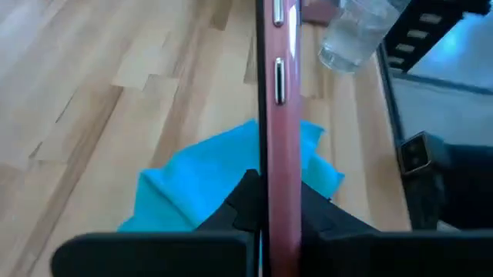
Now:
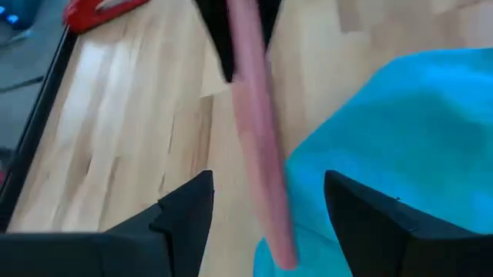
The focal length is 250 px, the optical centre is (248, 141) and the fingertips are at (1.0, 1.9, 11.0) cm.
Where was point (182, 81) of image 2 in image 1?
[96, 64]
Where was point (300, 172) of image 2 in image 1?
[177, 164]
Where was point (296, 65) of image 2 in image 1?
[203, 91]
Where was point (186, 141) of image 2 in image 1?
[81, 118]
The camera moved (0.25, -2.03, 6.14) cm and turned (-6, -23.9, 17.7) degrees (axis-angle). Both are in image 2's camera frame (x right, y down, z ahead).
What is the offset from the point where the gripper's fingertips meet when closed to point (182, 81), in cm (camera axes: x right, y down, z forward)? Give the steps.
Match in image 1: (96, 64)
Lens distortion: small, but the shift is too small to rely on once the turn is undone
Estimated depth: about 33.8 cm
Right of the camera: about -9.1 cm
Down from the camera: about -8.1 cm
From the fingertips = (right, down, depth) - fingertips = (-9.1, -8.1, 33.8) - (1.0, 1.9, 11.0) = (-10.1, -10.0, 22.8) cm
Is that point where the fingertips would close? no
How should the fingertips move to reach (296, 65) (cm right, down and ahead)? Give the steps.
Match in image 1: (203, 91)
Lens distortion: small
Without the rotation = (203, 91) rotated by (6, 23.9, -17.7) degrees = (290, 63)
Disparity in x = 290 - 296 = -6 px, too small to triangulate
Estimated depth: about 28.1 cm
Right of the camera = (x - centre x) * depth / focal length = (296 - 248) * 28.1 / 250 = 5.4 cm
Down from the camera = (y - centre y) * depth / focal length = (65 - 141) * 28.1 / 250 = -8.5 cm
From the fingertips = (right, down, depth) - fingertips = (5.4, -8.5, 28.1) - (1.0, 1.9, 11.0) = (4.4, -10.4, 17.1) cm
Is that point where the fingertips would close? no
